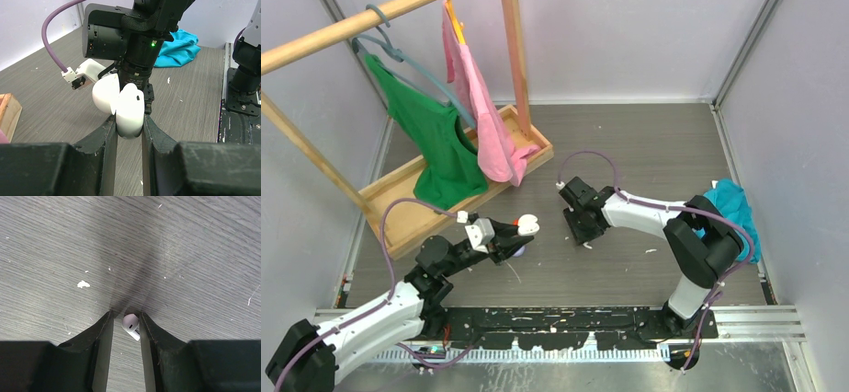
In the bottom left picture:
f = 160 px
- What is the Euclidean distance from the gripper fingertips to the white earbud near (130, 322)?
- 8 mm.
